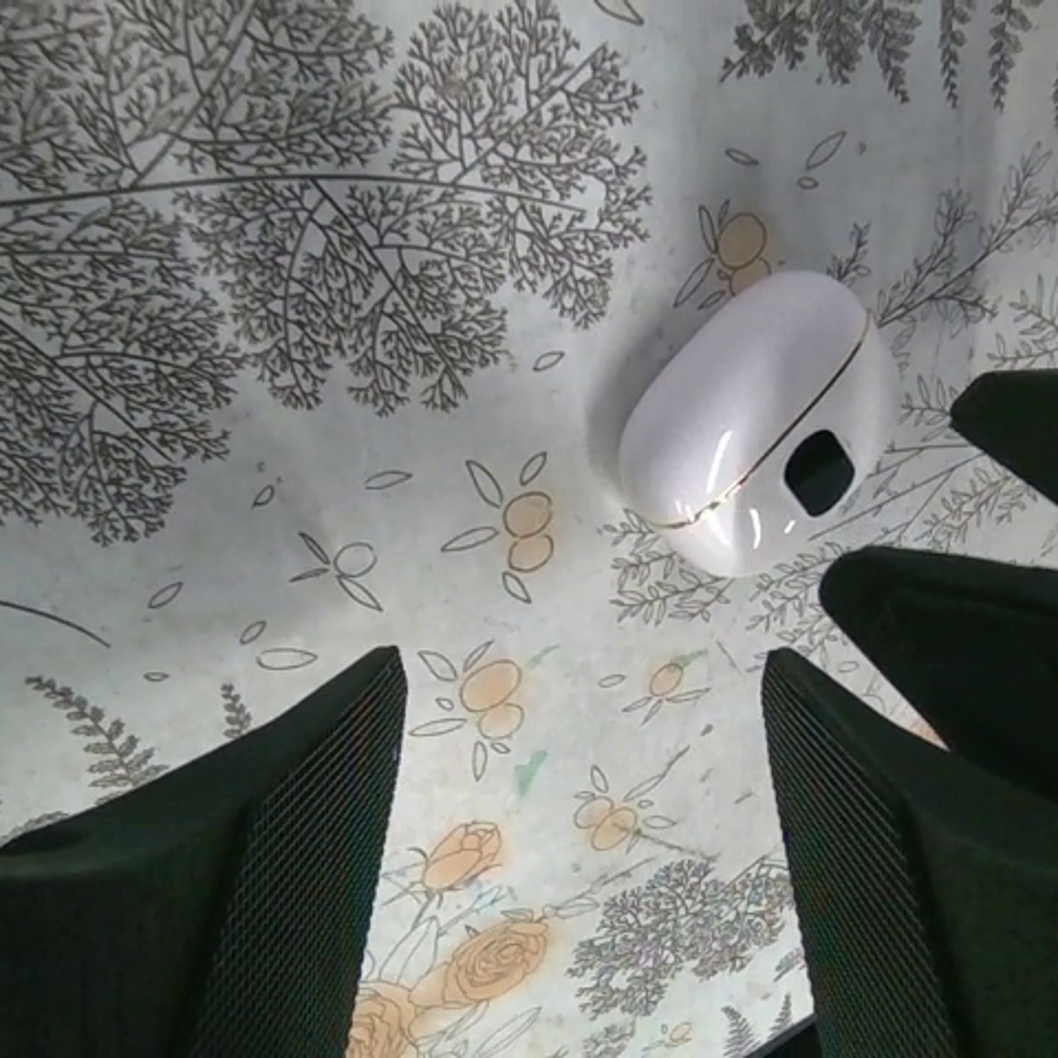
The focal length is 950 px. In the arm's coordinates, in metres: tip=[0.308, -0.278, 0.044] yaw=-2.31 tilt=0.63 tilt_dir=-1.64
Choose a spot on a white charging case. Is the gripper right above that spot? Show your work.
White charging case: at (763, 419)
Where the gripper would land: (502, 568)
Gap right in the image ≈ 0.037 m
Gap up in the image ≈ 0.031 m
Image right, in the arm's axes = (cos(yaw), sin(yaw)) = (cos(-2.31), sin(-2.31)) = (-0.674, -0.739)
Image up, in the arm's axes = (-sin(yaw), cos(yaw)) = (0.739, -0.674)
Move = gap right × image right + gap up × image up = 0.037 × (-0.674, -0.739) + 0.031 × (0.739, -0.674) = (-0.002, -0.048) m
New position = tip + move = (0.308, -0.278) + (-0.002, -0.048) = (0.306, -0.326) m
Distance to move = √((-0.002)² + (-0.048)²) = 0.048 m
Lined up (within 0.02 m)? 0.048 ≥ 0.02, so no
